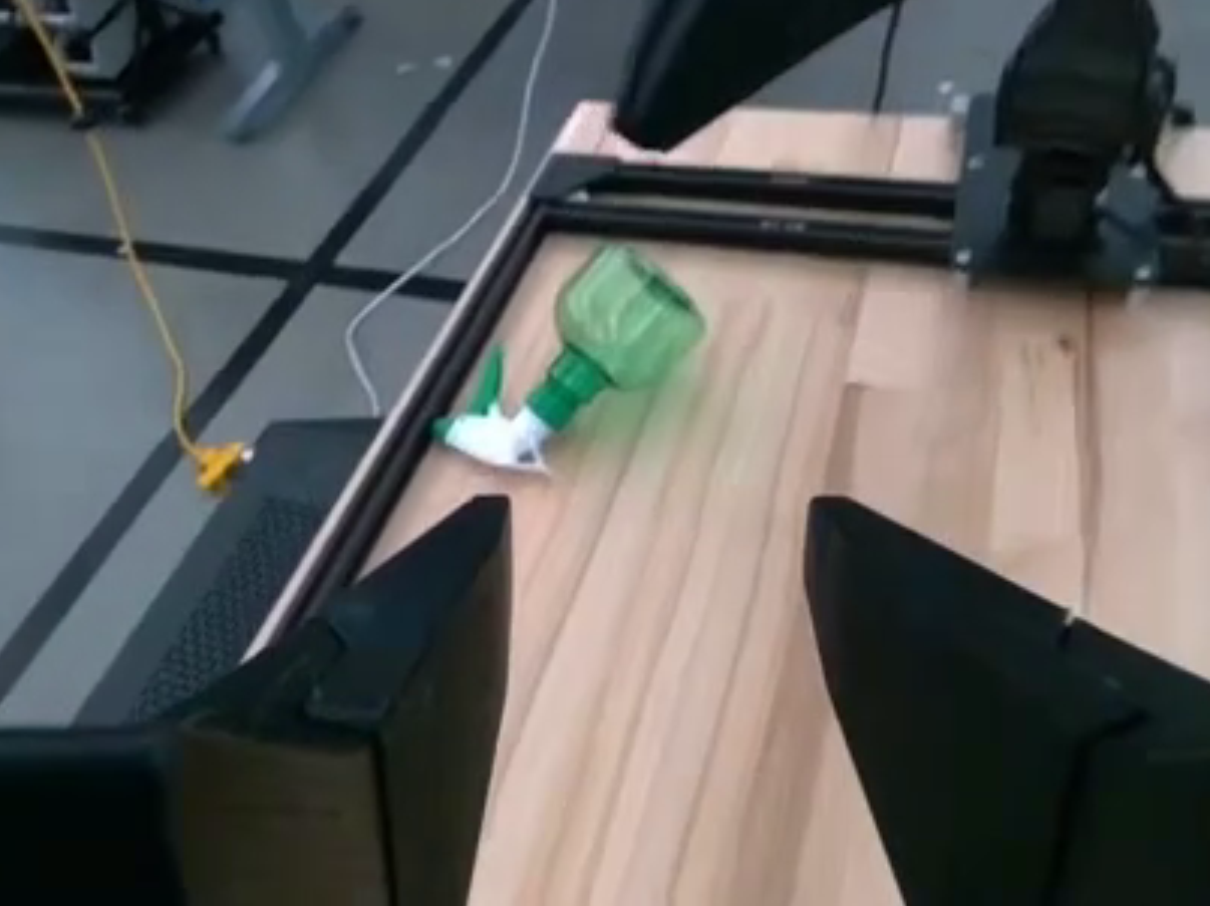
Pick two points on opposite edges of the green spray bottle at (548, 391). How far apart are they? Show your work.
Real size ≈ 16.9 cm
Edges: (478, 458), (668, 278)
Size in pixels = √((668 − 478)² + (458 − 278)²) = 262 px
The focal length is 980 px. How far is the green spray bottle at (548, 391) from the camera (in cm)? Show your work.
Depth = focal length × real size / size in pixels = 980 × 16.9 / 262 = 63.2 cm
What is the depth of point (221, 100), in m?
2.867
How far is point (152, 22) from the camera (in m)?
2.860
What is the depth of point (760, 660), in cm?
49.9
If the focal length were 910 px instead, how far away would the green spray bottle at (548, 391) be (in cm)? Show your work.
Depth = focal length × real size / size in pixels = 910 × 16.9 / 262 = 58.7 cm
